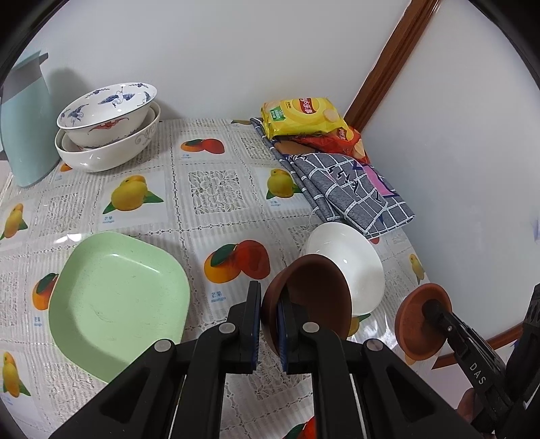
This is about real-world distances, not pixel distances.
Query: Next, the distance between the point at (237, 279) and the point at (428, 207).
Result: The point at (237, 279) and the point at (428, 207) sit about 547 mm from each other.
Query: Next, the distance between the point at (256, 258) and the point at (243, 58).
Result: The point at (256, 258) and the point at (243, 58) sit about 419 mm from each other.
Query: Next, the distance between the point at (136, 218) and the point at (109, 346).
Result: The point at (136, 218) and the point at (109, 346) sit about 160 mm from each other.
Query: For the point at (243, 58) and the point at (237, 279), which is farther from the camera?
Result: Of the point at (243, 58) and the point at (237, 279), the one sitting further away is the point at (243, 58).
